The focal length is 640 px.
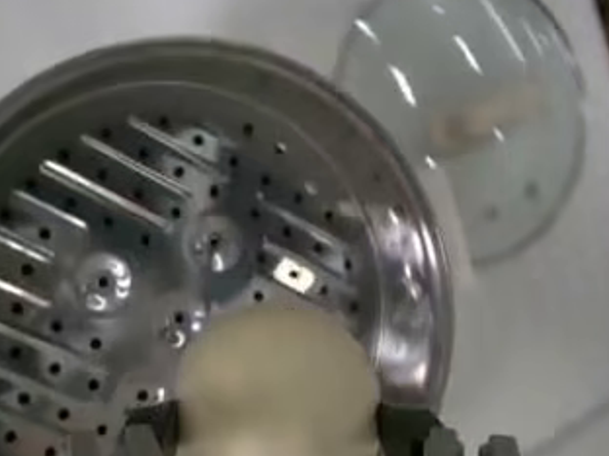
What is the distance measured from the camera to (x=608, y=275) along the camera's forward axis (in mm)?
687

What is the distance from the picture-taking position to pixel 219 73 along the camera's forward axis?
349mm

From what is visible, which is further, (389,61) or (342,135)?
(389,61)

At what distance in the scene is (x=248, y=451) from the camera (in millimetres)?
209

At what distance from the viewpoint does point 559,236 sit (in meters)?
0.662

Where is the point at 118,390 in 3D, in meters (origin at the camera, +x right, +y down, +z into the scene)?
(-0.110, 0.096, 0.363)

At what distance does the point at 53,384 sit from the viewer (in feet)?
1.146

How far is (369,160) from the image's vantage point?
375 mm

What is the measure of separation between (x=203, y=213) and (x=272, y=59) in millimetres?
103

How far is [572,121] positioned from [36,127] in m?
0.533

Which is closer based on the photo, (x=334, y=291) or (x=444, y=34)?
(x=334, y=291)

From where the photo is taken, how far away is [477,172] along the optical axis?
63.1 centimetres

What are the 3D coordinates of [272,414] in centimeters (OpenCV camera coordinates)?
(-1.1, 6.3, 21.3)

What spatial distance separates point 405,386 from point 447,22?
0.385 m

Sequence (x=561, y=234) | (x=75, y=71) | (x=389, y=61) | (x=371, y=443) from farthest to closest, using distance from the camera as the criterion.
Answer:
(x=561, y=234) → (x=389, y=61) → (x=75, y=71) → (x=371, y=443)

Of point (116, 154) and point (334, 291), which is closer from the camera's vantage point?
point (116, 154)

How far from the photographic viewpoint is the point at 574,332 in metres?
0.672

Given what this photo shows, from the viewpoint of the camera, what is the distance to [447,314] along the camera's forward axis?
1.224 feet

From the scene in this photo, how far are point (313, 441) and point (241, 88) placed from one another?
8.75 inches

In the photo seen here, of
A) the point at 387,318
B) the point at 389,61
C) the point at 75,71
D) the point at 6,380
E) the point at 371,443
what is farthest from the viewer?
the point at 389,61

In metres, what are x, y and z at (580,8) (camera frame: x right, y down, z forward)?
(0.277, -0.221, 0.683)

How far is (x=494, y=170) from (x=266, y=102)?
33.2 cm

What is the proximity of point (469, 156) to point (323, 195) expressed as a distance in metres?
0.271
